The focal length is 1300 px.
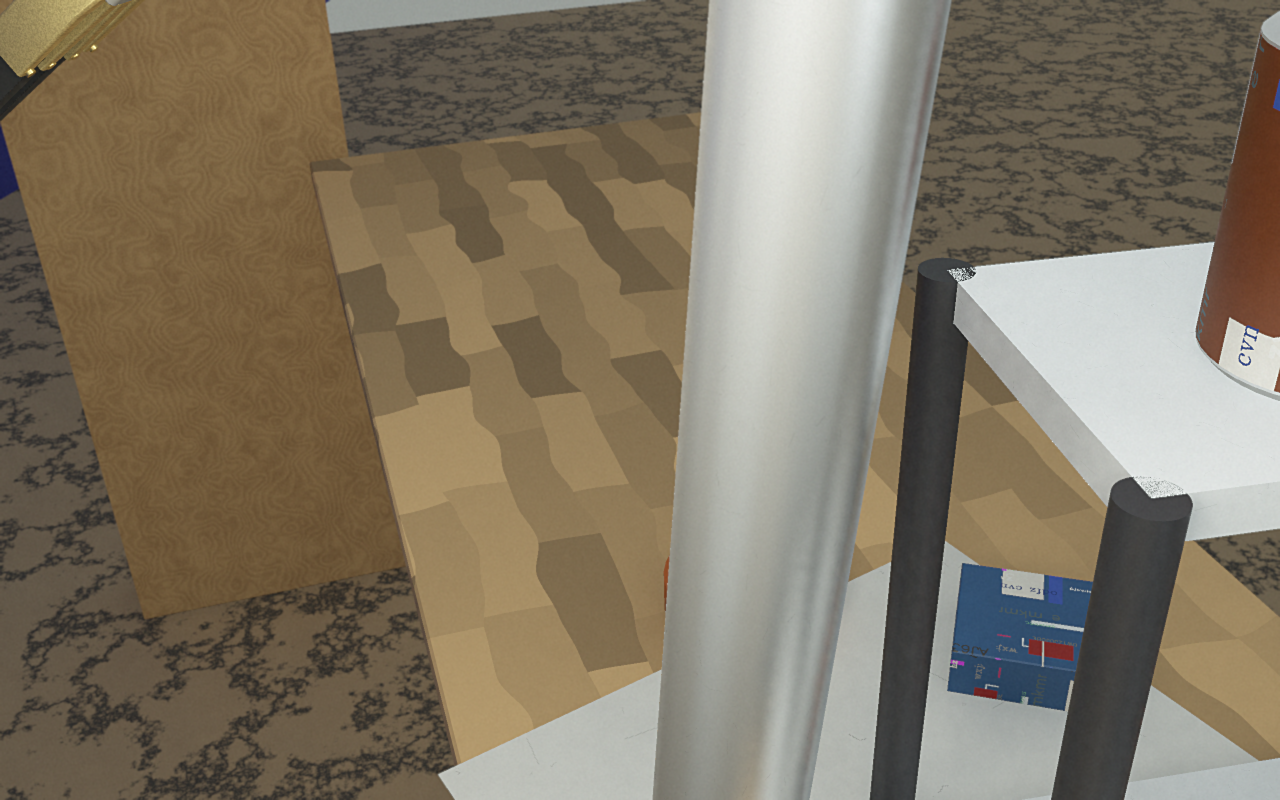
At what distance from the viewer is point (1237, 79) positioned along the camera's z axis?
12.662ft

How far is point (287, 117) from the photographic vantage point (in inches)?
62.18

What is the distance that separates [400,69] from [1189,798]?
3.893m

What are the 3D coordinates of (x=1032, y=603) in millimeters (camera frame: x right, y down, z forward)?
(232, 120, 767)

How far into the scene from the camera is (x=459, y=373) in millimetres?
1087

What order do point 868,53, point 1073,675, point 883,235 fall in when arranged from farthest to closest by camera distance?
point 1073,675, point 883,235, point 868,53

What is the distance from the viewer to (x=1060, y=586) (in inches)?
30.68

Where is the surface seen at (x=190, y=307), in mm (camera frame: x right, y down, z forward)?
(-575, -118, 1660)

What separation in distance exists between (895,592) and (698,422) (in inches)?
11.53

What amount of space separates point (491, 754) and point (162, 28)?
1.095 metres

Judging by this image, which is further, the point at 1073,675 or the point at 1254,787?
the point at 1073,675

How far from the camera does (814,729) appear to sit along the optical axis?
0.361 meters

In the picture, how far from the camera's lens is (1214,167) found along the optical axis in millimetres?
3261

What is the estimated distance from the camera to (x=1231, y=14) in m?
4.473

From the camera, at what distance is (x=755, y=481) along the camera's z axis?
11.82 inches

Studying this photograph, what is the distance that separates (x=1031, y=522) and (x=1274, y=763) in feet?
0.806
